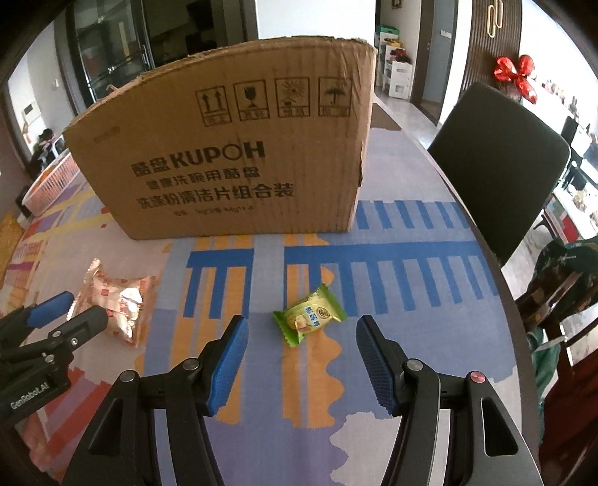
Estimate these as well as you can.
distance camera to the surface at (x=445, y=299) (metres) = 0.16
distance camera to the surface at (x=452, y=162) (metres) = 0.51
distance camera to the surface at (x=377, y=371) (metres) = 0.08
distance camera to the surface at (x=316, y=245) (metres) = 0.19
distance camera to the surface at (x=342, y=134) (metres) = 0.11
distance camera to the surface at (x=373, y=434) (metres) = 0.11
